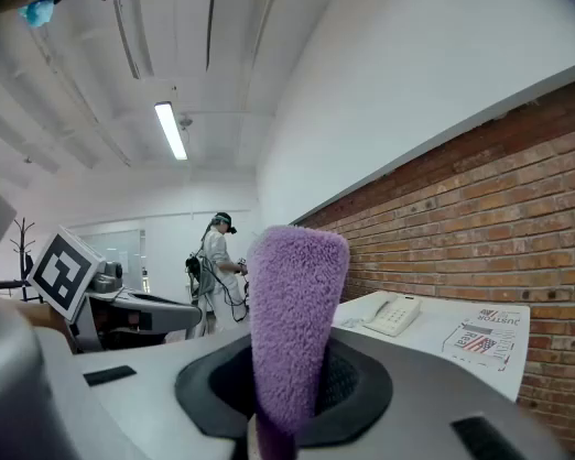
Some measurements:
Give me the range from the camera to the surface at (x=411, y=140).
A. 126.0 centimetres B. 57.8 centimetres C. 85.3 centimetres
B.
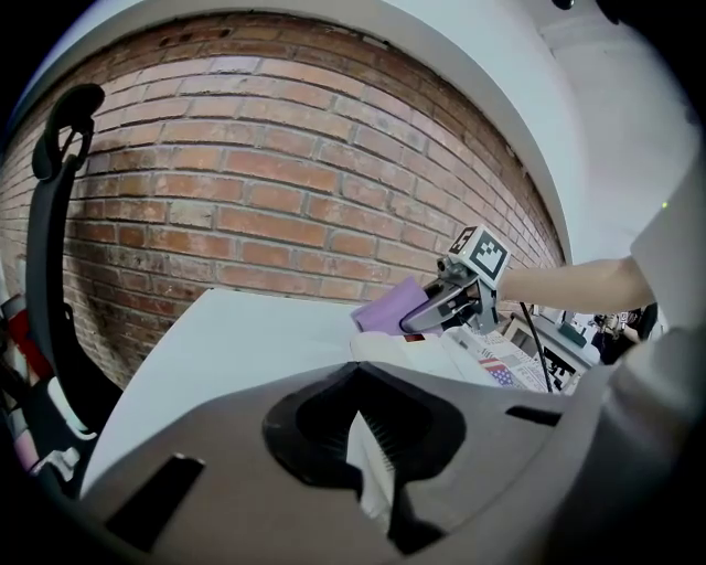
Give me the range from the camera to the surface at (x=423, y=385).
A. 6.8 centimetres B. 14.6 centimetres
A.
